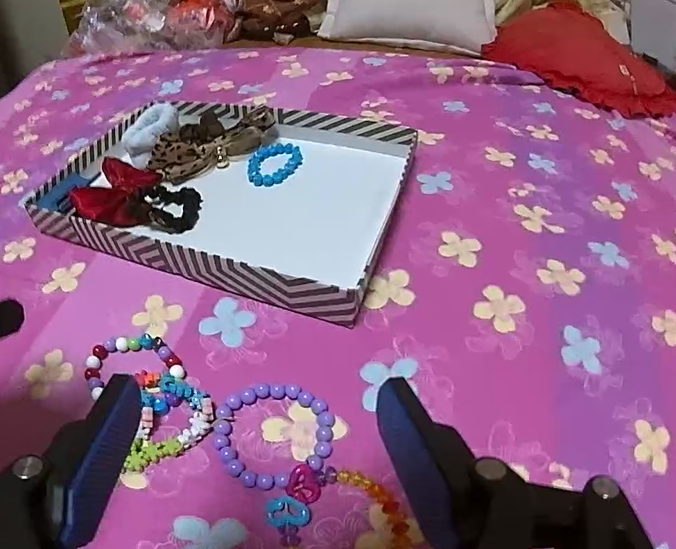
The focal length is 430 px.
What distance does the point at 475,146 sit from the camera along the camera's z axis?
45.3 centimetres

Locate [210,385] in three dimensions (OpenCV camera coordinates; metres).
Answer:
(-0.077, 0.069, 0.246)

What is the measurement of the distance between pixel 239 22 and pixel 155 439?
0.98 metres

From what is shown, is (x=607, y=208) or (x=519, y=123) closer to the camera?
(x=607, y=208)

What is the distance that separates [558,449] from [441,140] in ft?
1.16

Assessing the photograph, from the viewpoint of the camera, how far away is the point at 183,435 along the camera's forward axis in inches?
8.28

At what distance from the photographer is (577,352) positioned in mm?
264

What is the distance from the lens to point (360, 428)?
0.23 m

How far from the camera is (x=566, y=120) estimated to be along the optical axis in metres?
0.53

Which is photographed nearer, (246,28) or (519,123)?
(519,123)

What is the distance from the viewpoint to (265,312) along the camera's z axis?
11.30 inches

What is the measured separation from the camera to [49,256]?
325mm

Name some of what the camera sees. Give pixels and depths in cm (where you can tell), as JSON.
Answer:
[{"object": "striped tray", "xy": [205, 269], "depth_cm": 28.6}, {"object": "purple bead bracelet", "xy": [274, 436]}]

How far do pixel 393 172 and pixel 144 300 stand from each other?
25.8 centimetres

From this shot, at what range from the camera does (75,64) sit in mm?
742

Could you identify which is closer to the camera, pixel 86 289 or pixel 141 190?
pixel 86 289

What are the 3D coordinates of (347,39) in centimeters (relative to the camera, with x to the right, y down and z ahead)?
(4.3, -53.0, 86.4)

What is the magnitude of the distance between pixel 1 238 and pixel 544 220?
1.802 ft
